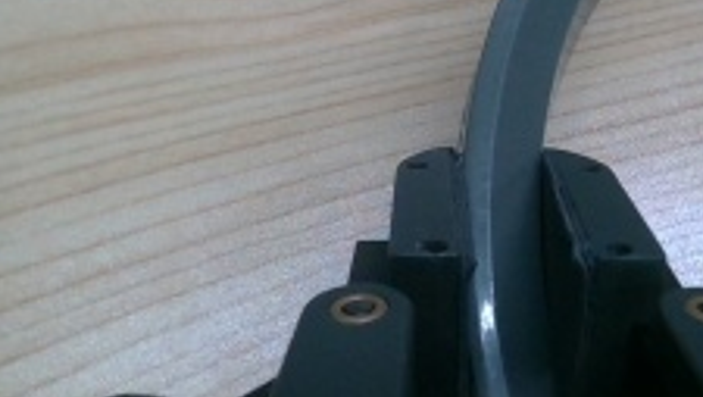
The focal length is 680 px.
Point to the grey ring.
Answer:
[504, 167]

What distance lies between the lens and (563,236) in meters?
0.079

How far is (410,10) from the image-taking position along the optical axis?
0.134 metres

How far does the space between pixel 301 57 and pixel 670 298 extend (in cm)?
8.4

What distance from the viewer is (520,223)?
3.46 inches

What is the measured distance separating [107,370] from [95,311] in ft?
0.033

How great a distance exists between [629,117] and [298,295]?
67 mm

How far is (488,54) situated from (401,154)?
0.097 feet

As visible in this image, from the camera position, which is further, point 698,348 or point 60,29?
point 60,29

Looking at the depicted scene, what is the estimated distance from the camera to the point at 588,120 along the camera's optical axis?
12.0 centimetres

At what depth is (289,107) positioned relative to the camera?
127 mm

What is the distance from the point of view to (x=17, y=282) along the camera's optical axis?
0.117 metres

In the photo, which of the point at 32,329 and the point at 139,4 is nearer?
the point at 32,329

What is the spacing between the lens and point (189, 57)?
133 mm

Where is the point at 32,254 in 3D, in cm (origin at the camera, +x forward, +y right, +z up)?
(11.9, -5.1, -0.9)

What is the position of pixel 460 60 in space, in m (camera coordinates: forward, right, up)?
(0.128, 0.021, 0.026)

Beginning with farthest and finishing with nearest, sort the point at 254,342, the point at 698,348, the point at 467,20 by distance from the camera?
the point at 467,20 → the point at 254,342 → the point at 698,348

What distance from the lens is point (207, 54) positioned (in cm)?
13.3
